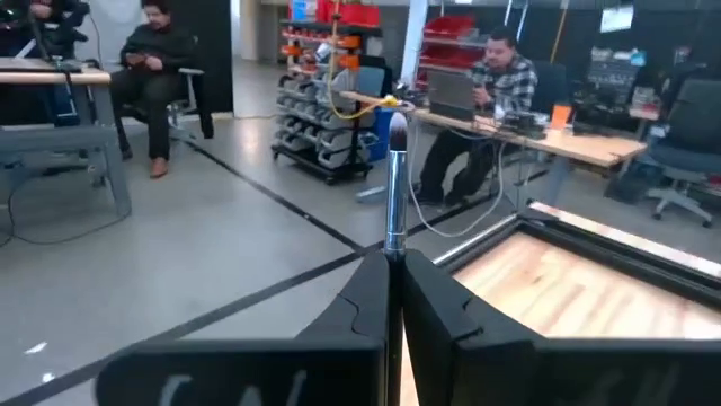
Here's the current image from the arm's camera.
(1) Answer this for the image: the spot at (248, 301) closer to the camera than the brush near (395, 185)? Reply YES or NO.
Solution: NO
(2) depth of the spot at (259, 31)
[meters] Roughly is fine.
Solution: Approx. 5.15 meters
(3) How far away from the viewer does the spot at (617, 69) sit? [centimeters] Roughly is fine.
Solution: Approx. 325 centimeters
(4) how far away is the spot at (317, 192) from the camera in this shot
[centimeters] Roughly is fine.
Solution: Approx. 282 centimeters
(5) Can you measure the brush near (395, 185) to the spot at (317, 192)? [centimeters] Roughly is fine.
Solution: Approx. 274 centimeters
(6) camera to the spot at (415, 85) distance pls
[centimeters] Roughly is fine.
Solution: Approx. 254 centimeters
